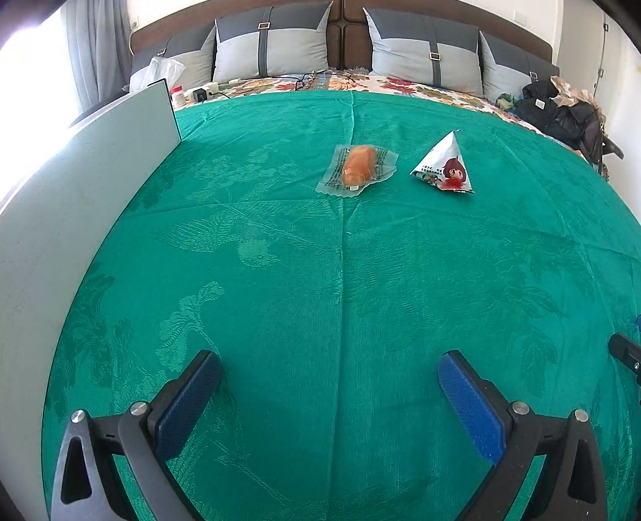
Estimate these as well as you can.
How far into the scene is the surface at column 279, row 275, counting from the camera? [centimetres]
14.3cm.

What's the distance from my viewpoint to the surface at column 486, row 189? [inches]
7.9in.

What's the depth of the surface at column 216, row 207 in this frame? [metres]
0.188m.

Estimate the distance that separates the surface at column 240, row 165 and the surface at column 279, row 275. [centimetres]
14.4cm.

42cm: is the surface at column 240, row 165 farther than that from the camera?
No.

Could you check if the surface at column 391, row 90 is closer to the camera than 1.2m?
Yes.

